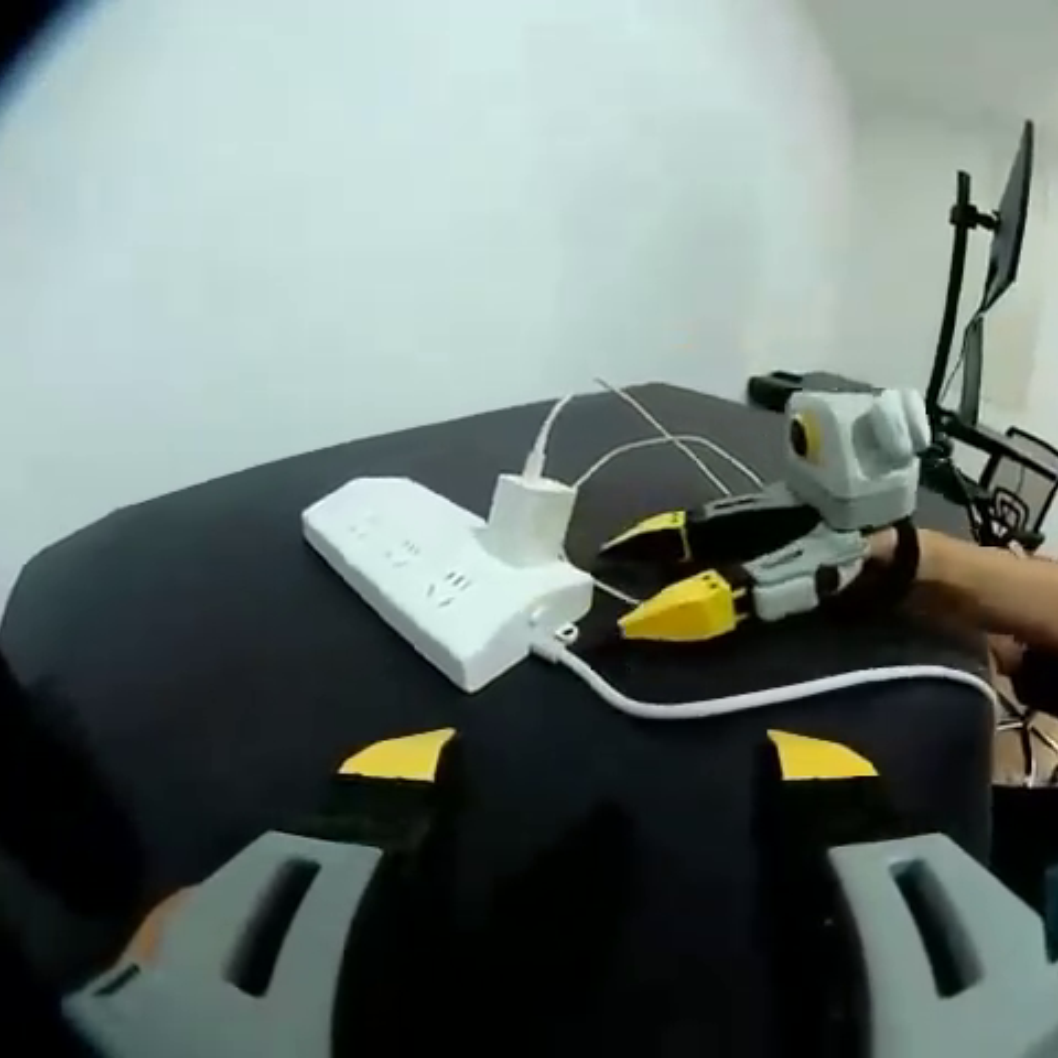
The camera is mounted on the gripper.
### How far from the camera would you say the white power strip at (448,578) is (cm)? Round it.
24

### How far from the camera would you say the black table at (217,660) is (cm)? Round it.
19

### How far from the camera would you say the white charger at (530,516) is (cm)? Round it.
26

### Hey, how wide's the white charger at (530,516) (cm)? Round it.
5

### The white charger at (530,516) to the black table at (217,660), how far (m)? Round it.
0.21

